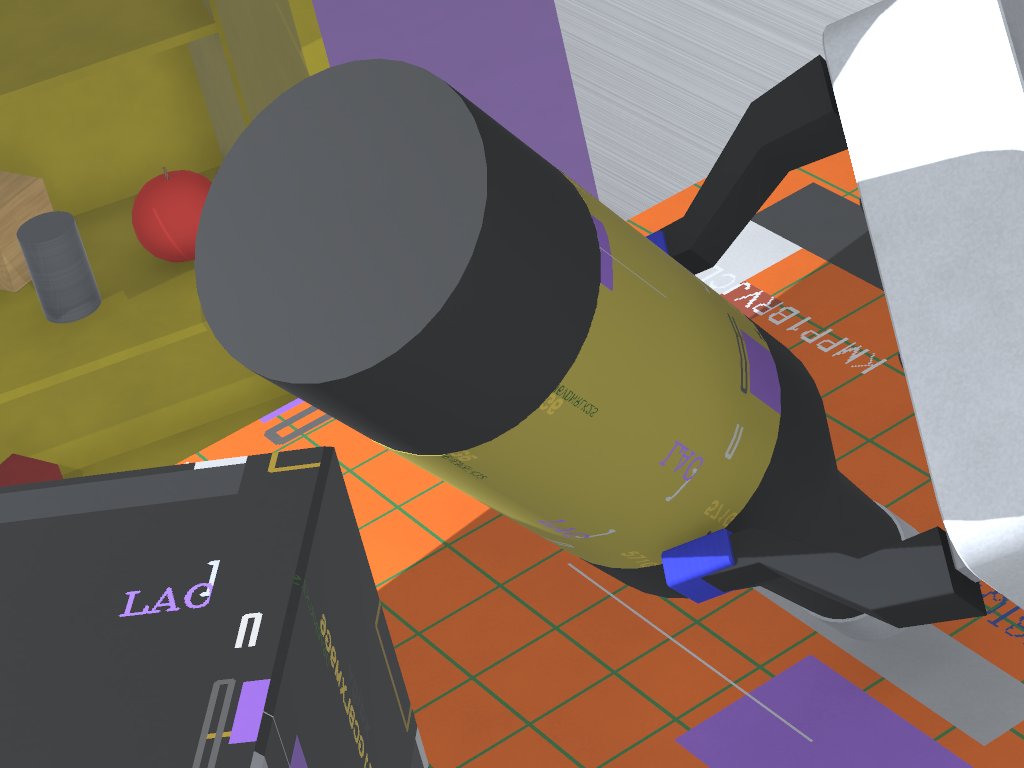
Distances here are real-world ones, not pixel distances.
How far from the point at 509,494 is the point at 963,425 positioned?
8.5 centimetres

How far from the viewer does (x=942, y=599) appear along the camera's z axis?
55.3 centimetres

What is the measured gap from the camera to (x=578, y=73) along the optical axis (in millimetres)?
1911

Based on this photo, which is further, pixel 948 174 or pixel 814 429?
pixel 814 429

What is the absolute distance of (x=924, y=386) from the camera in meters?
0.548

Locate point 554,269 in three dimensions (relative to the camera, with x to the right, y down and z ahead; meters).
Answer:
(0.007, -0.020, 0.516)

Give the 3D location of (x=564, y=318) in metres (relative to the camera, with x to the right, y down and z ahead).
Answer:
(0.009, -0.011, 0.520)

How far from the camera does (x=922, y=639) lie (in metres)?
0.709

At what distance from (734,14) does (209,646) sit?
144.4cm

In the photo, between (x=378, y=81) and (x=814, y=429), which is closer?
(x=378, y=81)

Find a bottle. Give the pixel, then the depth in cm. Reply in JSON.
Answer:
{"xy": [514, 334], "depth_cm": 51.1}

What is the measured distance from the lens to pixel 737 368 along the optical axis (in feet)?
1.887

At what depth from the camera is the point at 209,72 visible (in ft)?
7.447

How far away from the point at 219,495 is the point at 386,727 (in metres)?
0.033

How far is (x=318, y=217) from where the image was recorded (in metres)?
0.514

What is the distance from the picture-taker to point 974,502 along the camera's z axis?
53.6cm

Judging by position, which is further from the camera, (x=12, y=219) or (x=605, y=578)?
(x=12, y=219)

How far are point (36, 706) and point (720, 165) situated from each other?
1.112ft
